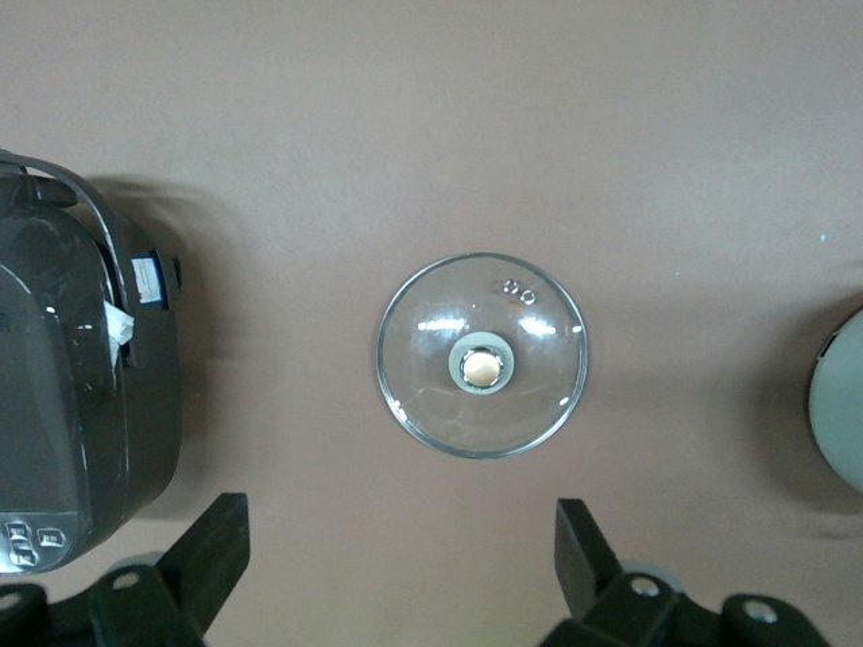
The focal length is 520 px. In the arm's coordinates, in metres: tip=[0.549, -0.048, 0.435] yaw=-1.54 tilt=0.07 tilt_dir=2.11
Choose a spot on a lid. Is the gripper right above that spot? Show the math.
Lid: pixel (432, 318)
Spot straight below the gripper: (450, 336)
Gap right in the image ≈ -0.020 m
Gap up in the image ≈ 0.021 m
Image right, in the arm's axes = (cos(yaw), sin(yaw)) = (cos(-1.54), sin(-1.54)) = (0.031, -1.000)
Image up, in the arm's axes = (-sin(yaw), cos(yaw)) = (1.000, 0.031)
Move = gap right · image right + gap up · image up = -0.020 · (0.031, -1.000) + 0.021 · (1.000, 0.031) = (0.020, 0.021) m
New position = tip + move = (0.549, -0.048) + (0.020, 0.021) = (0.569, -0.027) m
Distance to move = √(0.020² + 0.021²) = 0.029 m
Lined up (within 0.02 m)? 0.029 ≥ 0.02, so no
